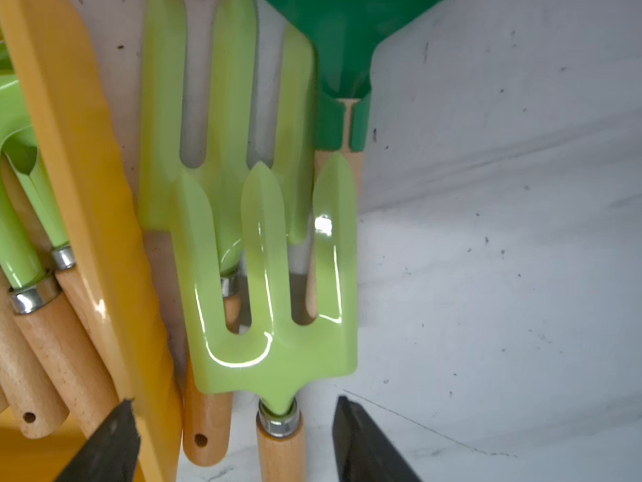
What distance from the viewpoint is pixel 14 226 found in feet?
0.36

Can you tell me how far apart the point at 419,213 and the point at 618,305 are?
10.1 cm

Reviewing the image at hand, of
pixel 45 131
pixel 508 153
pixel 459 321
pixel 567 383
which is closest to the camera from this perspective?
pixel 45 131

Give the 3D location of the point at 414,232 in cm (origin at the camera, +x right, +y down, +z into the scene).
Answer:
(3.8, -0.4, 16.3)

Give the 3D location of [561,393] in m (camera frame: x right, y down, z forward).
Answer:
(0.112, 0.068, 0.205)

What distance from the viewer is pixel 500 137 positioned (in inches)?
6.10

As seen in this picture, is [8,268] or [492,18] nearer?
[8,268]

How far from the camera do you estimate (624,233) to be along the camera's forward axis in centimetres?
17.9

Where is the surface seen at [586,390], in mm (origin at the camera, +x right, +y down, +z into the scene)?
(123, 66, 206)

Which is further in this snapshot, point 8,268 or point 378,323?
point 378,323

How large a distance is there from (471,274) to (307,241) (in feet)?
0.25

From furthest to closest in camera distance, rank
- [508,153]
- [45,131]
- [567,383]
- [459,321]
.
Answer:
[567,383] → [459,321] → [508,153] → [45,131]

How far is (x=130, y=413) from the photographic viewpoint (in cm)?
7.8

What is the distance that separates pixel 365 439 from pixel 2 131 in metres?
0.14

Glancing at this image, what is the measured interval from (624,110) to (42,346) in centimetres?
24.3

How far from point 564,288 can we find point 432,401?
0.249 feet

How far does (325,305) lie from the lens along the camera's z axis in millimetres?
145

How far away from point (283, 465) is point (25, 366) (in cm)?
12.4

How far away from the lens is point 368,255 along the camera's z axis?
163 mm

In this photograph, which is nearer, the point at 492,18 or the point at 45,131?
the point at 45,131

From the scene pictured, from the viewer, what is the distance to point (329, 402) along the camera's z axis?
0.616ft

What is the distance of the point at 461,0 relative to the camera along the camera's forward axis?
13.5cm

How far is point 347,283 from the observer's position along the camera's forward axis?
143 millimetres
